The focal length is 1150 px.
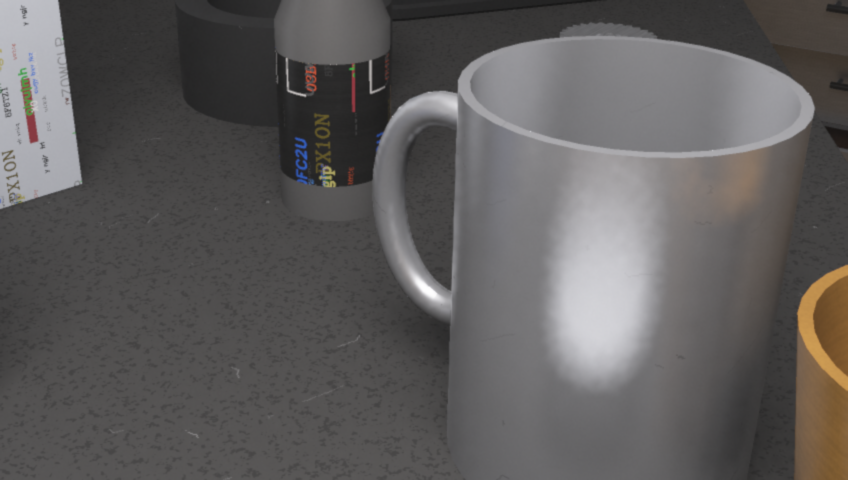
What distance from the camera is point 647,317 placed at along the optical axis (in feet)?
0.871

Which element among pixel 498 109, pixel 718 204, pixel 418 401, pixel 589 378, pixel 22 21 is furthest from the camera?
pixel 22 21

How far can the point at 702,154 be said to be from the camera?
0.249 metres

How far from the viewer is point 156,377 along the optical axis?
0.358 metres

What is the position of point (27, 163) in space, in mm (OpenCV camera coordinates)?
(-158, -31, 461)

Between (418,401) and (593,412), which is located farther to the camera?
(418,401)

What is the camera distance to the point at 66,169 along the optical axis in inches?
18.68

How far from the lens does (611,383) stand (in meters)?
0.274

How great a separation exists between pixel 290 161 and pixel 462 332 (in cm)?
17.3

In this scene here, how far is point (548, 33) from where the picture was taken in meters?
0.683

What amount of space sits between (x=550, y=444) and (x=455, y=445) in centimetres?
4.0

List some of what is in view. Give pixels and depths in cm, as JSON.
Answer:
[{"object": "mug", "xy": [605, 254], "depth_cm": 25.9}]

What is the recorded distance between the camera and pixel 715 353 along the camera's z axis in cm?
27.5

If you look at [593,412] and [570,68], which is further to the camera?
[570,68]

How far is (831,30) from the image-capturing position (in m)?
1.691

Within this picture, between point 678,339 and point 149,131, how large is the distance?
33.4cm

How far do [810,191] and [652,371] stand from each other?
24.9 centimetres

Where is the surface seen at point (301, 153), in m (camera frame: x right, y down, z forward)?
(-0.047, -0.033, 0.447)
